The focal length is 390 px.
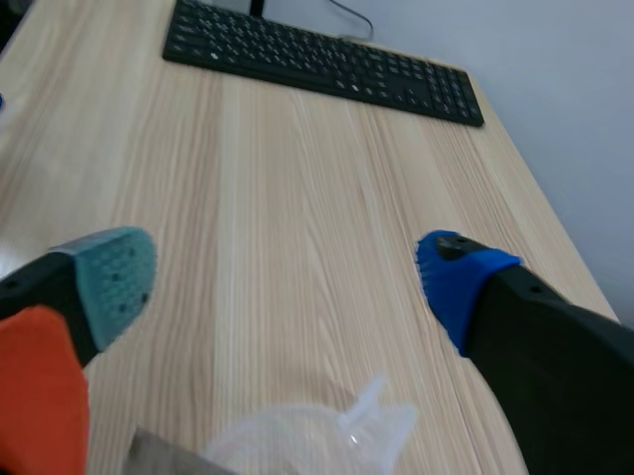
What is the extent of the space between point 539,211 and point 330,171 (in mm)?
261

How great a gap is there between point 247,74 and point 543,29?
426mm

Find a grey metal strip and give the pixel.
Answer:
(150, 448)

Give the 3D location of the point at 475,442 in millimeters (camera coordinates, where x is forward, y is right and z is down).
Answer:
(271, 107, 147)

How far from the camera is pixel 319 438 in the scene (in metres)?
0.24

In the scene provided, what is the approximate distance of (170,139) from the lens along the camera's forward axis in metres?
0.36

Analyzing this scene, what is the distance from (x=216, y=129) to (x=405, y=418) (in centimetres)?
30.6

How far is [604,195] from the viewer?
1.999 ft

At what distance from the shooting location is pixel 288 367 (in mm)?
265

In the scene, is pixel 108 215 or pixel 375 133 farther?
pixel 375 133

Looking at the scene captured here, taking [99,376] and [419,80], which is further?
[419,80]

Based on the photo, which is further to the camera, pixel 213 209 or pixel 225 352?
pixel 213 209

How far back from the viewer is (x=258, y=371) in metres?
0.26

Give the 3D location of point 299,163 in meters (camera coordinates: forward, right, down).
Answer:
(0.387, -0.023, -0.072)

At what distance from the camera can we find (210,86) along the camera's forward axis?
418 mm

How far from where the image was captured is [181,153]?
1.151ft

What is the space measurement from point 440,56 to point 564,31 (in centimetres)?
17.7

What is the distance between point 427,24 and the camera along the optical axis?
0.62 metres
